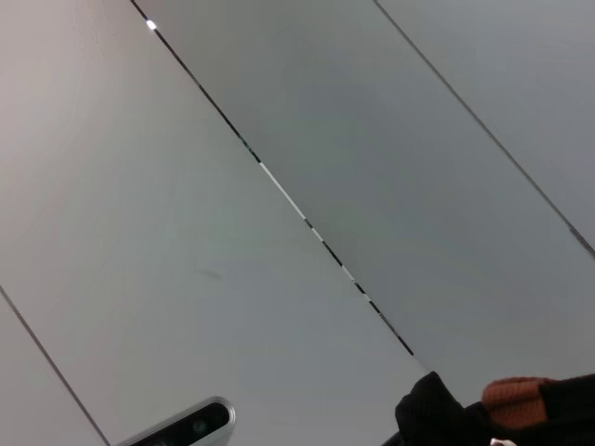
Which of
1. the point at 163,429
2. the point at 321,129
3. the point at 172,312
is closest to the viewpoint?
the point at 163,429

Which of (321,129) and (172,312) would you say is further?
(172,312)

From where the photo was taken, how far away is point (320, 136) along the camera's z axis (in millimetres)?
709

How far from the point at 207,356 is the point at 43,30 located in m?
0.547

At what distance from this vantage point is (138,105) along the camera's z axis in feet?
2.804

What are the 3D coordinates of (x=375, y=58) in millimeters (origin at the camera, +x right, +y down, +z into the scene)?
(71, -167, 565)

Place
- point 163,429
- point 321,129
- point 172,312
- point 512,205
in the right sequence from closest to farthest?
1. point 163,429
2. point 512,205
3. point 321,129
4. point 172,312

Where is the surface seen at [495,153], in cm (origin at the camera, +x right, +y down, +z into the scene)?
(17.5, -6.5, 51.6)

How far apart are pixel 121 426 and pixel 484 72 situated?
60.0 centimetres

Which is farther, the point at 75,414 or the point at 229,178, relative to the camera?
the point at 229,178

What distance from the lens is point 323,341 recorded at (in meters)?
0.816

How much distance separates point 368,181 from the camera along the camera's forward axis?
26.93 inches

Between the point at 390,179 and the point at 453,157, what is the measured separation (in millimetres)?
104

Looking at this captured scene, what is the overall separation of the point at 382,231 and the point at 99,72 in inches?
19.38

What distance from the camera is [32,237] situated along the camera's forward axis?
30.31 inches

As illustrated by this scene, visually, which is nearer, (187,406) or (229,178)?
(187,406)

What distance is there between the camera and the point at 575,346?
576 mm

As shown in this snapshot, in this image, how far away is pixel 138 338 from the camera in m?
0.763

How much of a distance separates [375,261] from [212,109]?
0.352 metres

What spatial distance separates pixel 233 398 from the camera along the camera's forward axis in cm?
76.7

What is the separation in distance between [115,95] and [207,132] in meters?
0.145

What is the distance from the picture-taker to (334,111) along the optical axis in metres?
0.661

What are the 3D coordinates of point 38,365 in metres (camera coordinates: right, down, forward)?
(-0.339, 0.181, 0.727)
